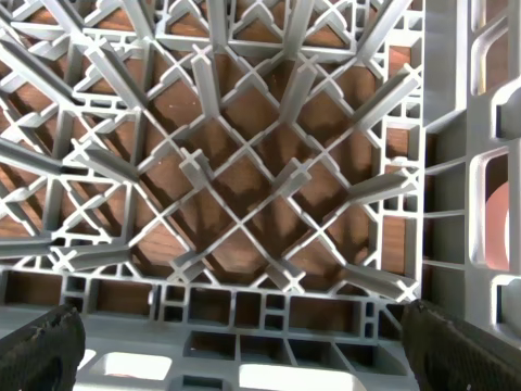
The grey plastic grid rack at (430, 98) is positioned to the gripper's right.
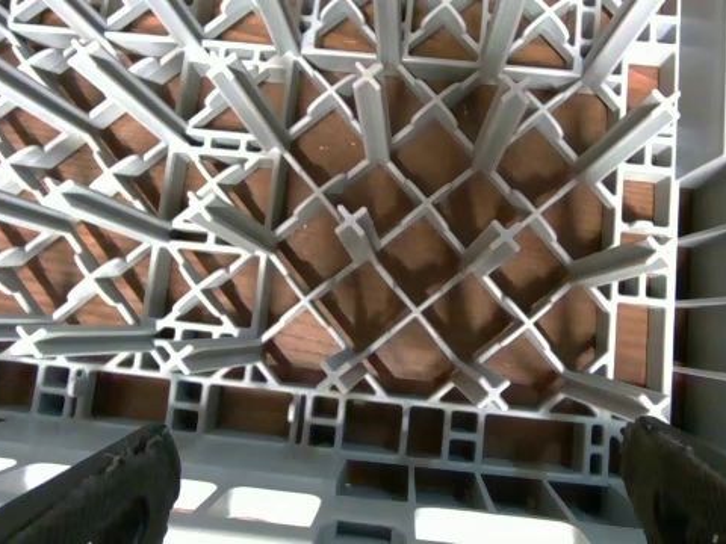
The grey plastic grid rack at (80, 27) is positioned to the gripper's left.
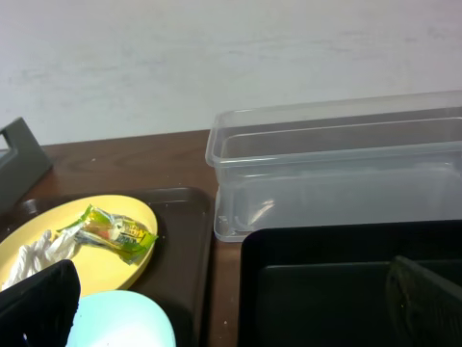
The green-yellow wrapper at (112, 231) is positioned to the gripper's left.
